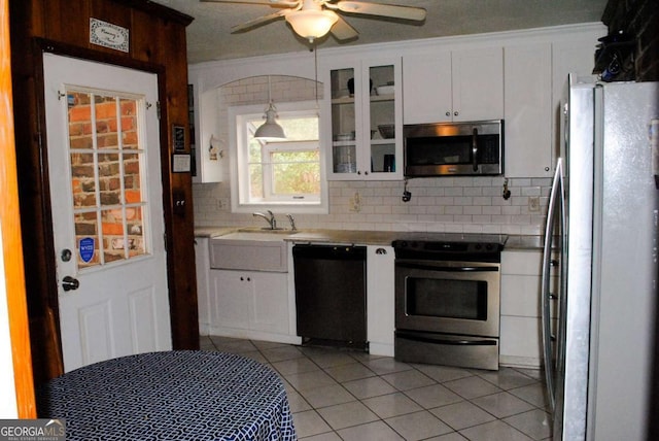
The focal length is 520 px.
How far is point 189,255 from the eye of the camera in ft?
11.2

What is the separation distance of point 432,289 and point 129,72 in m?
2.46

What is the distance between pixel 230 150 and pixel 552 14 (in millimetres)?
3029

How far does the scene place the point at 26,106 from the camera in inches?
92.1

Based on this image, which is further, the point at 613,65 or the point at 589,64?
the point at 589,64

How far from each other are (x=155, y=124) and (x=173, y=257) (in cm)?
83

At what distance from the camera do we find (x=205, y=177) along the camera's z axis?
4789 mm

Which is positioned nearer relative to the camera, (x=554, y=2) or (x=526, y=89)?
(x=554, y=2)

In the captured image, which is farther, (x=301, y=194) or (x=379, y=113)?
(x=301, y=194)

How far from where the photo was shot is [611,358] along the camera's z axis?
5.80 ft

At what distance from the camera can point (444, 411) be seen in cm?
306

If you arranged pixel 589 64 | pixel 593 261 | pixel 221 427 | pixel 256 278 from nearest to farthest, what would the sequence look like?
pixel 221 427
pixel 593 261
pixel 589 64
pixel 256 278

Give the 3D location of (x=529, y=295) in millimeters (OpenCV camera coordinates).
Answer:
(1384, 516, 3568)

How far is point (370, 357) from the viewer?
397 centimetres

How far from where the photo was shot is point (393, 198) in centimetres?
448

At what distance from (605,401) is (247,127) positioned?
4.01 meters

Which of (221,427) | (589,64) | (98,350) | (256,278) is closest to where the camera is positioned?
(221,427)

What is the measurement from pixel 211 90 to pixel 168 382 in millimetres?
3469

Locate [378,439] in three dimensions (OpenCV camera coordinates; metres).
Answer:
(0.26, 1.17, 2.76)

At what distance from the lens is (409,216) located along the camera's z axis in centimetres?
444

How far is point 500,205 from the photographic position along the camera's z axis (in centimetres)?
416

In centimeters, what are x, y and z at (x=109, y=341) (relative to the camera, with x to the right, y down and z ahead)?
(-121, 67, 284)

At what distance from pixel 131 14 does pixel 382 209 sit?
8.18ft
